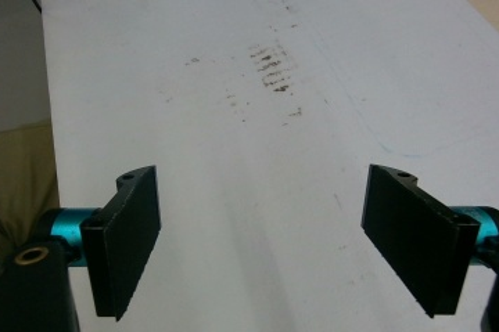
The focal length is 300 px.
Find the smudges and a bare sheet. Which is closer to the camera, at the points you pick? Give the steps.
Smudges: pixel (272, 69), depth ≈ 32.9 cm
Bare sheet: pixel (261, 208), depth ≈ 26.5 cm
Depths: 26.5 < 32.9
Closer: bare sheet
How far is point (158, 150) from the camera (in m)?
0.292
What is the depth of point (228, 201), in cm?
26.8
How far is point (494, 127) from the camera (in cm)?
29.2
